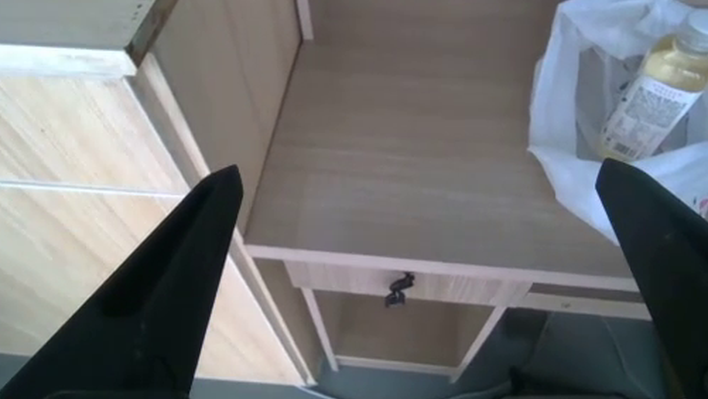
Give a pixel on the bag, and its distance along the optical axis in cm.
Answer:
[565, 167], 44.1 cm

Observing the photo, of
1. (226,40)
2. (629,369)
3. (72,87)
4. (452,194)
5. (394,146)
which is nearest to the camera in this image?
(72,87)

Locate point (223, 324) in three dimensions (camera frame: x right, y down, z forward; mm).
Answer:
(-191, 185, 705)

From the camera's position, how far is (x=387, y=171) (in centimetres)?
54.4

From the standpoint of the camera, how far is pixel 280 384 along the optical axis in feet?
3.410

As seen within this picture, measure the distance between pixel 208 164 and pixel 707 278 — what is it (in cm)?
36.5

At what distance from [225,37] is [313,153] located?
7.26 inches

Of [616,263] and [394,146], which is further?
[394,146]

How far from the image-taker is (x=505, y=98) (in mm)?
607

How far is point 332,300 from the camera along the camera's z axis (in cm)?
92.3

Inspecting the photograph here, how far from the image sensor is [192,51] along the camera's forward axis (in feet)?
1.163

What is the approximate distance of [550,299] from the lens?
22.39 inches

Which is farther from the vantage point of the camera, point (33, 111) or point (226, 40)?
point (226, 40)

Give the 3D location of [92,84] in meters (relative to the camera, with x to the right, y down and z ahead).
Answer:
(-0.162, -0.071, 0.298)

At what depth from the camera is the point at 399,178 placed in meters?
0.537

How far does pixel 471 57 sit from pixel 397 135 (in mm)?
180

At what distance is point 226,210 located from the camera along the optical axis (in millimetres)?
122

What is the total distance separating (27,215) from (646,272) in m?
0.525
